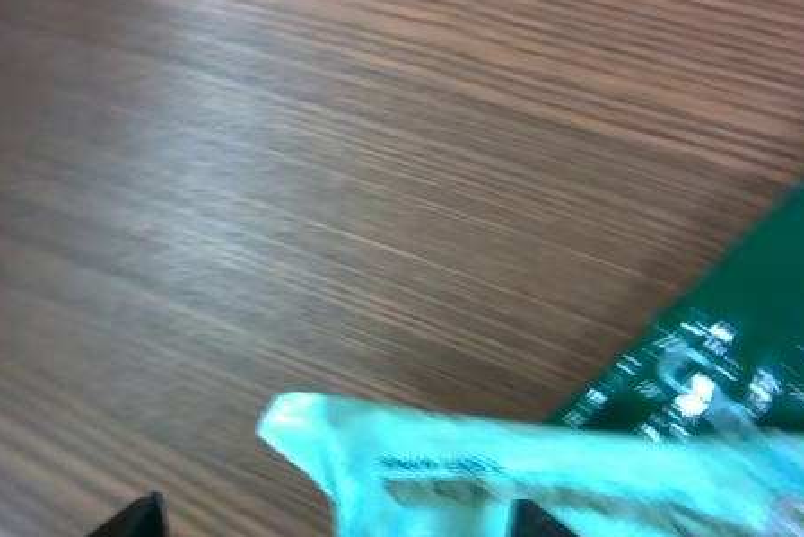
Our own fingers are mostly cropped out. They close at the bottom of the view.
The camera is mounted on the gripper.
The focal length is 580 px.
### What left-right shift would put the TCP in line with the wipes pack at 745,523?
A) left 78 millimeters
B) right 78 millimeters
B

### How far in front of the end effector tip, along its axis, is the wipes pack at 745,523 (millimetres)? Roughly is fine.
12 millimeters

